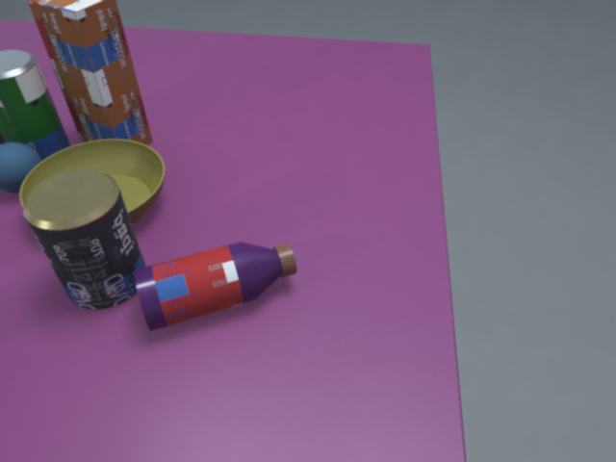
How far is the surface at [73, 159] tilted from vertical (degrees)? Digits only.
26
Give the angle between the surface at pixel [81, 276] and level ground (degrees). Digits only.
90
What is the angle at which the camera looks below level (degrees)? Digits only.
45
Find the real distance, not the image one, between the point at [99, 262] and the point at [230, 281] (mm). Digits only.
109
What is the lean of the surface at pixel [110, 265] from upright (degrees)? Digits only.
0
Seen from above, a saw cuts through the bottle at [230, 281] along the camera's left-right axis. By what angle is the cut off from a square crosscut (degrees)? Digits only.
69
